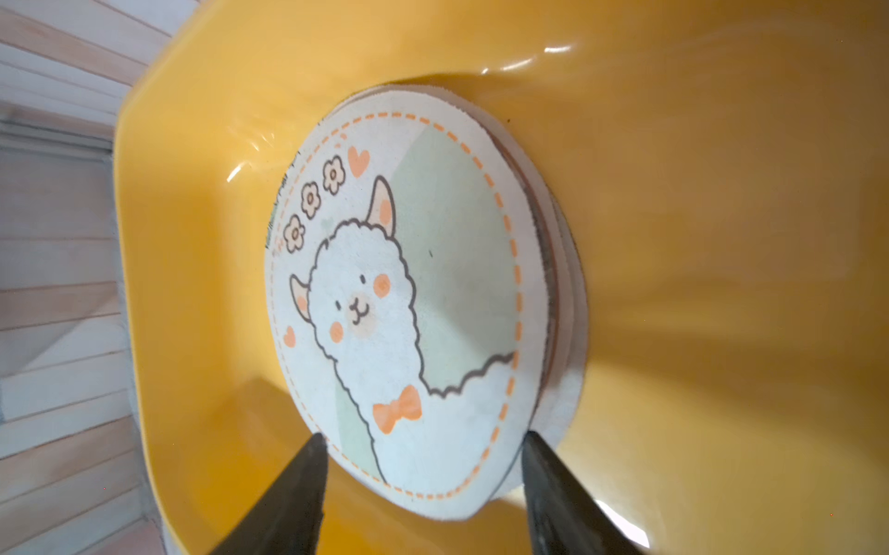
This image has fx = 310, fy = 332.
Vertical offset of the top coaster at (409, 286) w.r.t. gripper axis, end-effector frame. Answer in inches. up: 1 inch
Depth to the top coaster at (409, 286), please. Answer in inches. approximately 5 inches
